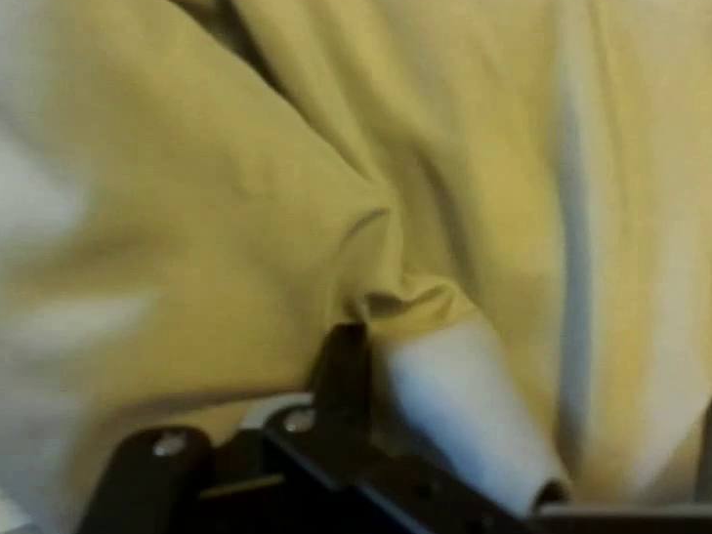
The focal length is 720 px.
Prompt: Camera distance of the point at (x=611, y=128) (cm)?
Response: roughly 16.7 cm

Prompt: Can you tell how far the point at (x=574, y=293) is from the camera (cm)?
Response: roughly 16.2 cm

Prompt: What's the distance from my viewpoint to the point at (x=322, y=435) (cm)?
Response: roughly 11.2 cm

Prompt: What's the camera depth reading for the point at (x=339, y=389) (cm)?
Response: roughly 12.9 cm

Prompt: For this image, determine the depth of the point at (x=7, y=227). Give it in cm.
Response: roughly 13.5 cm

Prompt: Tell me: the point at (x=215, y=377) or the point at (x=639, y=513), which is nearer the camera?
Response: the point at (x=639, y=513)

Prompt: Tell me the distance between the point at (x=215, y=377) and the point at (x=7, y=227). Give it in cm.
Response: roughly 4.6 cm

